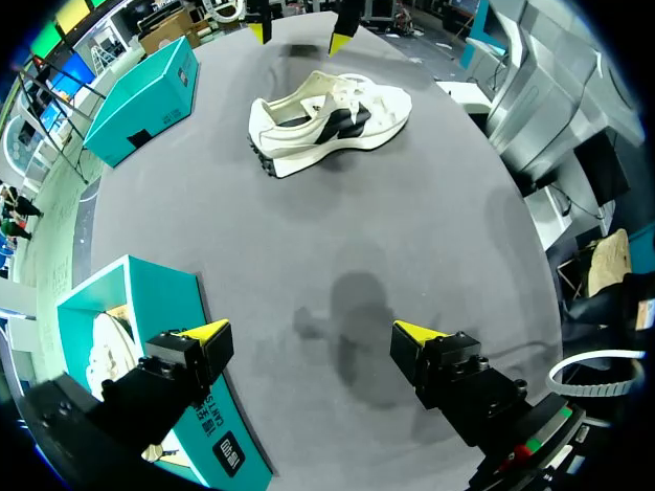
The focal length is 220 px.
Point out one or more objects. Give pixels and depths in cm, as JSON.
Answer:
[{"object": "shoe", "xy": [330, 115], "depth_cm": 26.3}]

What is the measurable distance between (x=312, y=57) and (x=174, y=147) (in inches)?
16.66

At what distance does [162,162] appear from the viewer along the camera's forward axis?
1.179 ft

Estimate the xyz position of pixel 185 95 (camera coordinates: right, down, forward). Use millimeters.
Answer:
(-344, -368, 365)

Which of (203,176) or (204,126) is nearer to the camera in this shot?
(203,176)

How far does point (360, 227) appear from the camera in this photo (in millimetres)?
309

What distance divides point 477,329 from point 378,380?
0.556 ft

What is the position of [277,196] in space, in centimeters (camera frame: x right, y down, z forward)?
(-7.5, -7.5, 32.5)

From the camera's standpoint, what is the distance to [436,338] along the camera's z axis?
0.257 ft

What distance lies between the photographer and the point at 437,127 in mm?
358

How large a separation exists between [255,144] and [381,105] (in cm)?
20.1

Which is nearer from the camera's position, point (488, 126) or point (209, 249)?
point (209, 249)

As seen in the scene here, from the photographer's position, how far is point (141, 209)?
33.2cm

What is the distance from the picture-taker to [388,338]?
0.882ft

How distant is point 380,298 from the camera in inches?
11.14

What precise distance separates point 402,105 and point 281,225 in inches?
11.40

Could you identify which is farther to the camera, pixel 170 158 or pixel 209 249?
pixel 170 158

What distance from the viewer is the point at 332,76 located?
25.7 cm
